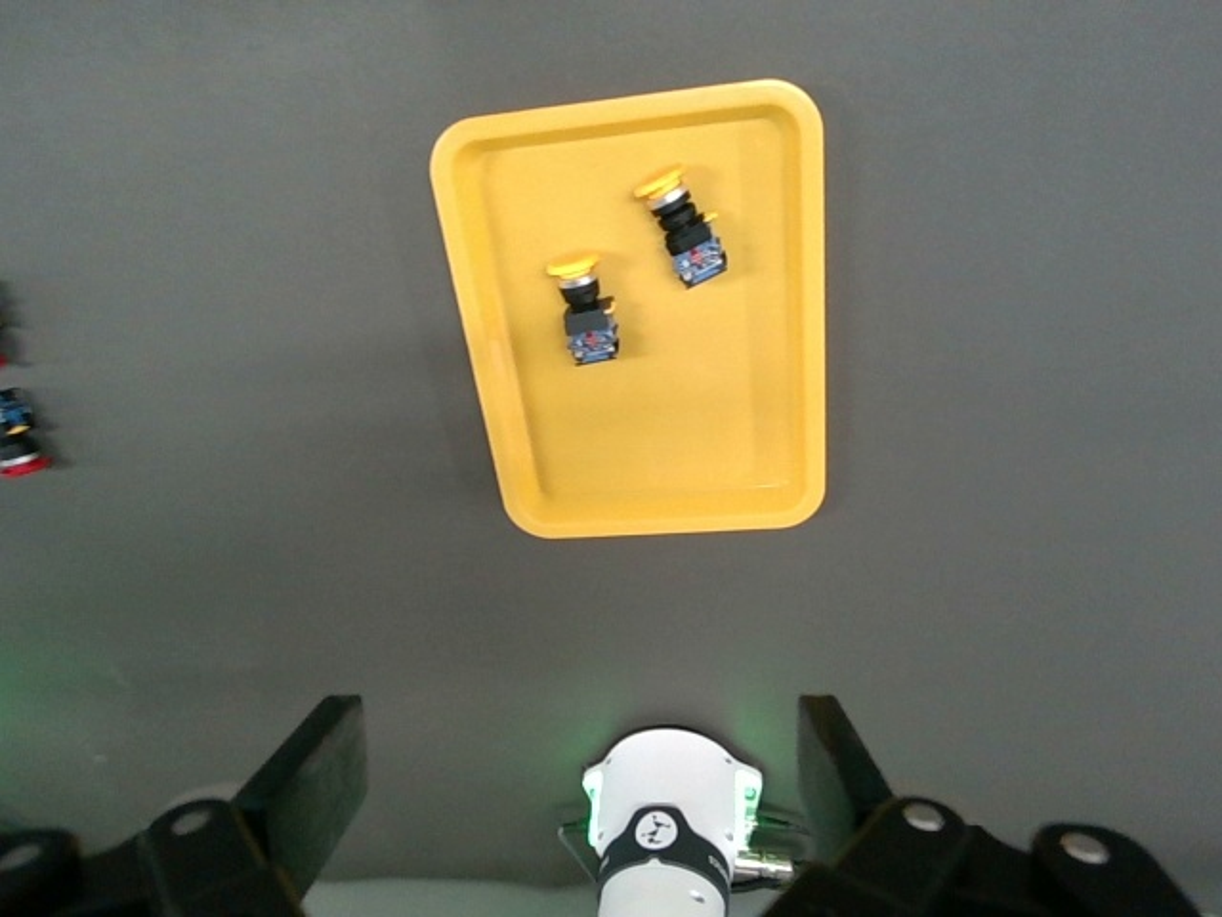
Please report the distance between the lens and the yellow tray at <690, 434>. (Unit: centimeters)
Around 60.9cm
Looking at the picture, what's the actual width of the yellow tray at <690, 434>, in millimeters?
Around 263mm
